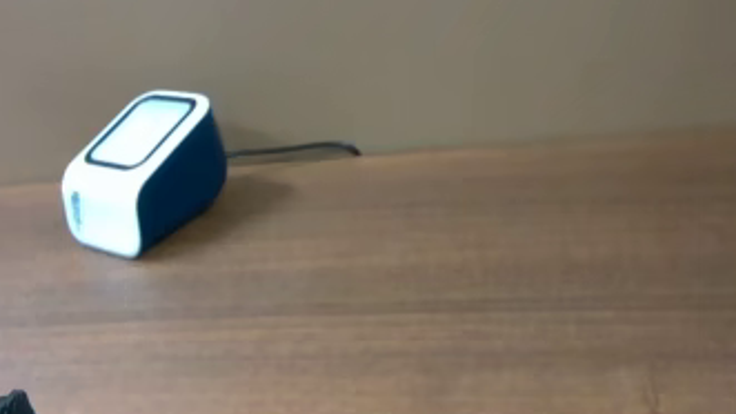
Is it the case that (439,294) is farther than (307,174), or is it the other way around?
(307,174)

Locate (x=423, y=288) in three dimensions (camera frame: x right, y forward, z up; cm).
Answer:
(3.5, 45.1, -5.0)

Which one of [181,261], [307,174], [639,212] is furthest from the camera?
[307,174]

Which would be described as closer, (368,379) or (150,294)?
(368,379)

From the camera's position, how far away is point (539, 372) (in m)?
0.370

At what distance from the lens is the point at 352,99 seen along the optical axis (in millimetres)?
621

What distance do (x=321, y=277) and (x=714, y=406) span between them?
0.247 metres

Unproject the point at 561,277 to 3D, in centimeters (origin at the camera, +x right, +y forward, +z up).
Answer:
(11.8, 43.9, -4.2)

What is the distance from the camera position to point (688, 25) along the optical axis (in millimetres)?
545

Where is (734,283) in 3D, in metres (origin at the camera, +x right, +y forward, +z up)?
(0.209, 0.406, -0.043)

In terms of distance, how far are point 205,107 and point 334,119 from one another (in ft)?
0.401

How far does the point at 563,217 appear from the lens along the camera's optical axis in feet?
1.637

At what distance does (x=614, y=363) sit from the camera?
36.7 cm

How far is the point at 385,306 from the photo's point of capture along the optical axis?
0.441m

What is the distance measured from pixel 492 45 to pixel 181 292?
0.307m

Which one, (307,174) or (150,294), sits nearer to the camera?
(150,294)

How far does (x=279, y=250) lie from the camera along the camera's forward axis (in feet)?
1.709

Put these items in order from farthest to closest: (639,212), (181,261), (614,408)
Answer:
(181,261) → (639,212) → (614,408)

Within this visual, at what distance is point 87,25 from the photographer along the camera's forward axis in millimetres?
622

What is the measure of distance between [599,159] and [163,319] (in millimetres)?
346

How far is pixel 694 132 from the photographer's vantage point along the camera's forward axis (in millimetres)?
583

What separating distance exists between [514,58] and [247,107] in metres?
0.236

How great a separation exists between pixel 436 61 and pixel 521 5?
0.267 feet
